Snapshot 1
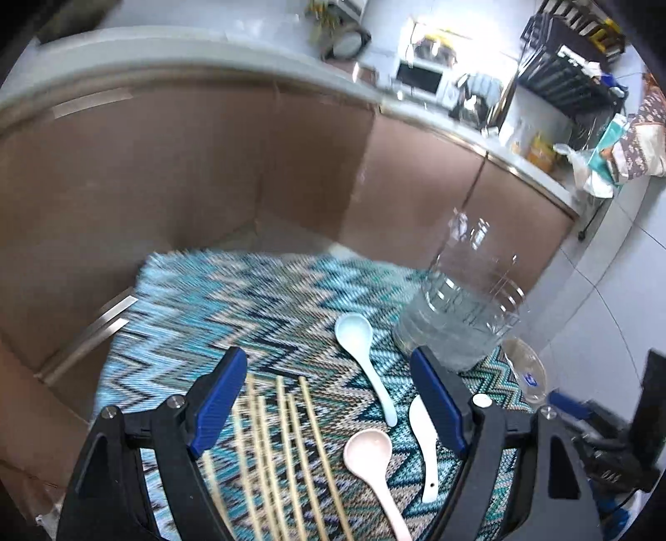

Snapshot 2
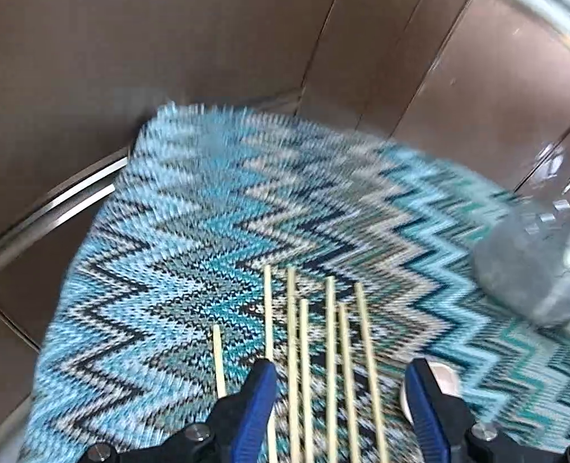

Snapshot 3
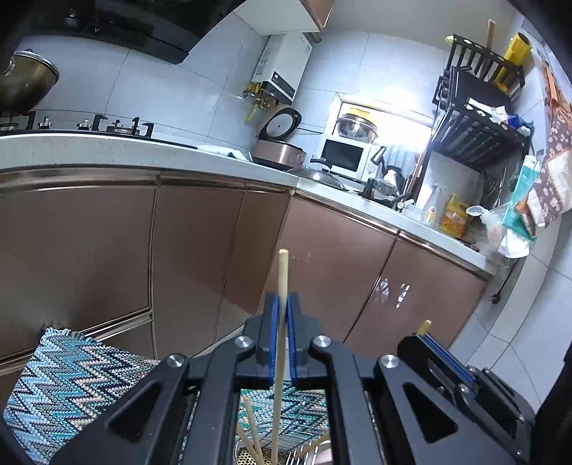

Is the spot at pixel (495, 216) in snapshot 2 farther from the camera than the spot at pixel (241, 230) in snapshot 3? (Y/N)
N.

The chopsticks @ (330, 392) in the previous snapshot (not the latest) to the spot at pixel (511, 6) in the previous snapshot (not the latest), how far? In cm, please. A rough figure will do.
102

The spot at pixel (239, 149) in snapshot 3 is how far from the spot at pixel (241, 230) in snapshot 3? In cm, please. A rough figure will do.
81

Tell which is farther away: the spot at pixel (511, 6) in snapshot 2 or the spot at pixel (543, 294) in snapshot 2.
spot at pixel (511, 6) in snapshot 2

